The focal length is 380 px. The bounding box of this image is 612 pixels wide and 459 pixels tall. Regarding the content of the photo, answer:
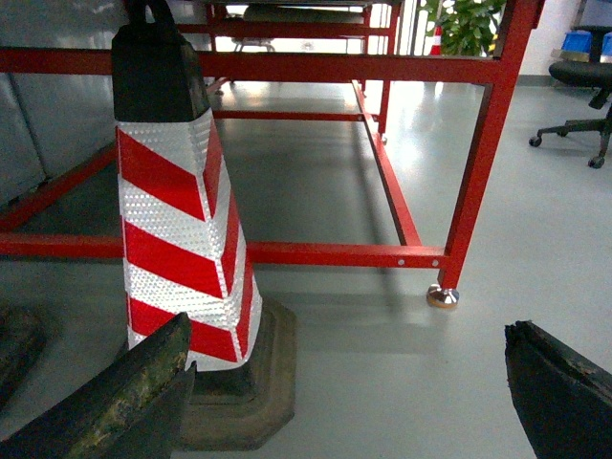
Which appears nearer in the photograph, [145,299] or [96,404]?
[96,404]

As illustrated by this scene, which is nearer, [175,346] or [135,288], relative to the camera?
[175,346]

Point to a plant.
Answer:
(469, 23)

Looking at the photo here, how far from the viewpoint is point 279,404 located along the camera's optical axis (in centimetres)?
69.1

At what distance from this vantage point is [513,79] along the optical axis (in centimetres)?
65.6

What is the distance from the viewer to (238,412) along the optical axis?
0.677m

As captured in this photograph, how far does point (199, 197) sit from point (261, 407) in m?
0.398

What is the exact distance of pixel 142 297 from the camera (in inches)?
23.49

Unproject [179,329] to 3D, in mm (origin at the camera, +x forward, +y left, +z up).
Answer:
(90, 32, -22)

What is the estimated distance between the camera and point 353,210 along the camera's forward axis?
138.2 centimetres

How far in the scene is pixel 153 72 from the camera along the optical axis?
0.474 m

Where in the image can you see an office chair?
[579, 72]

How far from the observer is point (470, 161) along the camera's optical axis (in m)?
0.786

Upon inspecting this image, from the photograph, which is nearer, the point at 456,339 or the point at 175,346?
the point at 175,346

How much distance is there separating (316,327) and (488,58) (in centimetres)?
63.7

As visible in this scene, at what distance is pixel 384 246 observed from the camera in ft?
3.039

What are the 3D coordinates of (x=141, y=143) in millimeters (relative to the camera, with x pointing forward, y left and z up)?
(501, 226, 122)

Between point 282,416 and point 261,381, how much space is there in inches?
3.07

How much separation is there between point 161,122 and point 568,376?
513mm
